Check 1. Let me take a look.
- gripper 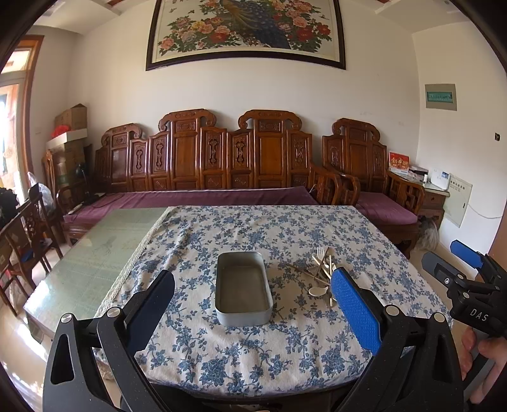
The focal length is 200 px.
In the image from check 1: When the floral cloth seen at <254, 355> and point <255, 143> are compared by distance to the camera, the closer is the floral cloth seen at <254, 355>.
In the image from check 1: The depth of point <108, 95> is 1.3 metres.
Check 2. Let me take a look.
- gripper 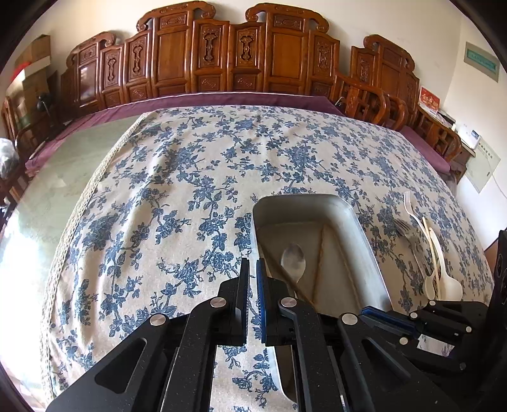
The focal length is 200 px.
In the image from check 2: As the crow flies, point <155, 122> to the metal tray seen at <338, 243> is 0.5 metres.
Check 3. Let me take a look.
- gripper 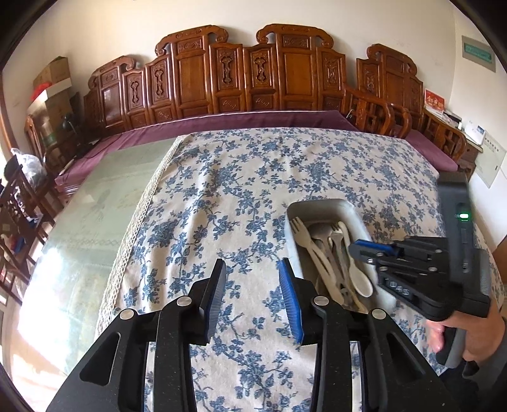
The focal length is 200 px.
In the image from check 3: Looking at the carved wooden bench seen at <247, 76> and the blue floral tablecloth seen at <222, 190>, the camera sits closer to the blue floral tablecloth.
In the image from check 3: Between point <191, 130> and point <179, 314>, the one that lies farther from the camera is point <191, 130>.
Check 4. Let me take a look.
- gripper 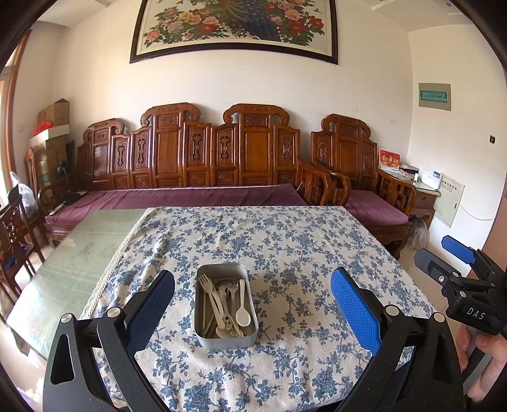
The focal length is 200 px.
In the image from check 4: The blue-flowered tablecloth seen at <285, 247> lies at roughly 0.6 metres from the camera.
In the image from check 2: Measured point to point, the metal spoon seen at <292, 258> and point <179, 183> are 0.2 metres apart.
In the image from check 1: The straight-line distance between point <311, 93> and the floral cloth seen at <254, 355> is 1.8 metres.
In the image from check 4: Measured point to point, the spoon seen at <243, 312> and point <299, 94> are 1.6 metres apart.
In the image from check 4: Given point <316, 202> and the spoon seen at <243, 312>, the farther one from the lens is point <316, 202>.
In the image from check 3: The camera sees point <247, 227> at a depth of 0.3 metres.
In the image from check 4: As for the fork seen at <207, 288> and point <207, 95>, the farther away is point <207, 95>.
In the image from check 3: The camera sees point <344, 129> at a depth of 0.9 metres.
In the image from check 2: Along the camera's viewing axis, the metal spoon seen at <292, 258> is 0.2 metres out.
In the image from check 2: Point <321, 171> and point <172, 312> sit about 0.3 metres from each other.
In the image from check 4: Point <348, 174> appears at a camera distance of 1.6 metres.
